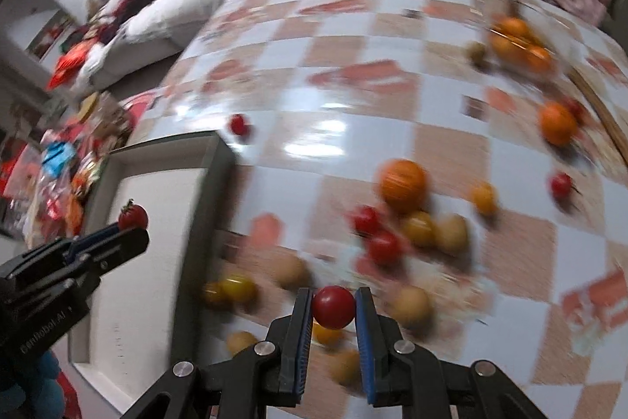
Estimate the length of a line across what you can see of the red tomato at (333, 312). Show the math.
Physical size ~ 2.0 cm
Edge pixels: (333, 285), (333, 329)
Size in the image = 329 - 285 = 44 px
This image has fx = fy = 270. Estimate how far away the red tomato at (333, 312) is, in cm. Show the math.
Depth = focal length * physical size / size in the image = 270 * 2.0 / 44 = 12.3 cm
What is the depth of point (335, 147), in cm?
21.7
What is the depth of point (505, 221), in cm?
17.1
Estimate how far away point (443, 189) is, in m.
0.188
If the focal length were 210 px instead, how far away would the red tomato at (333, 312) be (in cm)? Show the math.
Depth = focal length * physical size / size in the image = 210 * 2.0 / 44 = 9.5 cm
